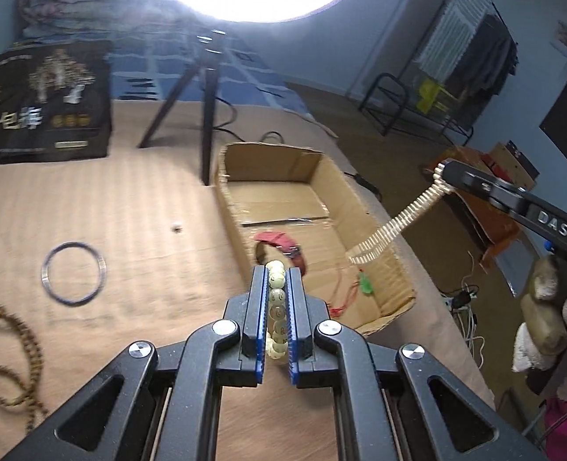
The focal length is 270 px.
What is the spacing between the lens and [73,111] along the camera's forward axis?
24.7cm

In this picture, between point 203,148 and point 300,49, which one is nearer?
point 203,148

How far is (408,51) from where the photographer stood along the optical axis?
5.810ft

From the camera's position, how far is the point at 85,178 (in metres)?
0.279

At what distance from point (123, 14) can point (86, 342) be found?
3.384 feet

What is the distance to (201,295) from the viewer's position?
0.858 ft

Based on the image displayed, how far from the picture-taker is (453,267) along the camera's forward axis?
1097 millimetres

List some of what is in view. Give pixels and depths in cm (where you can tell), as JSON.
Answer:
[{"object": "pale bead bracelet", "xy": [276, 307]}, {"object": "red watch", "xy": [280, 241], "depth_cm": 26.3}, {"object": "dark bangle", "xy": [74, 277]}, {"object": "ring light tripod", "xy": [208, 105]}, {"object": "small loose bead", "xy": [176, 228], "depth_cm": 29.7}, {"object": "black bag", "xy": [40, 105]}]

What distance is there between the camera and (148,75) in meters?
0.518

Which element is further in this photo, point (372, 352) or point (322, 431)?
point (322, 431)

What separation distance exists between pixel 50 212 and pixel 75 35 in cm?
83.3

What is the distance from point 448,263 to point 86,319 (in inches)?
52.23

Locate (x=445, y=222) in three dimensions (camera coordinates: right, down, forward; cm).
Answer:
(90.5, -2.9, 132.9)

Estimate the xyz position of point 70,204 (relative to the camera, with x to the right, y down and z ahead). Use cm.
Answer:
(-25.4, -2.5, 24.9)

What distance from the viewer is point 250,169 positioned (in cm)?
37.3

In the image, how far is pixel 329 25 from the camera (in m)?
1.441

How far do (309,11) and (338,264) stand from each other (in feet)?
1.062

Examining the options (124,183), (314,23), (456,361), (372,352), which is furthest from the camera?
(314,23)
